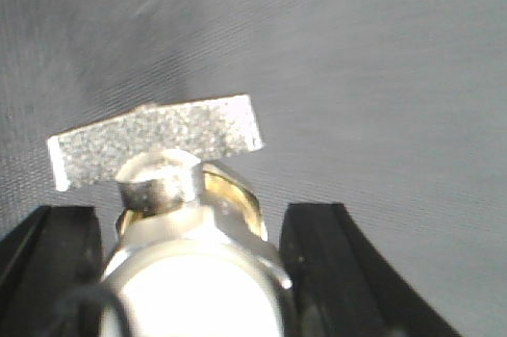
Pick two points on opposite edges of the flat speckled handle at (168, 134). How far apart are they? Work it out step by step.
Actual size ≈ 4.7 cm
Edge pixels: (51, 163), (255, 114)
Size in pixels = √((255 − 51)² + (163 − 114)²) = 210 px
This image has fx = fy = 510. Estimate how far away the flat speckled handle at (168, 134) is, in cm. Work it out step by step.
Distance = focal length × actual size ÷ size in pixels = 510 × 4.7 ÷ 210 = 11.4 cm
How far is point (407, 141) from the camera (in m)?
0.20
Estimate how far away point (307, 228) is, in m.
0.10
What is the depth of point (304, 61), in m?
0.20
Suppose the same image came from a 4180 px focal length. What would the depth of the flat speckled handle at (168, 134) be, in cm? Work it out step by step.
Distance = focal length × actual size ÷ size in pixels = 4180 × 4.7 ÷ 210 = 93.6 cm
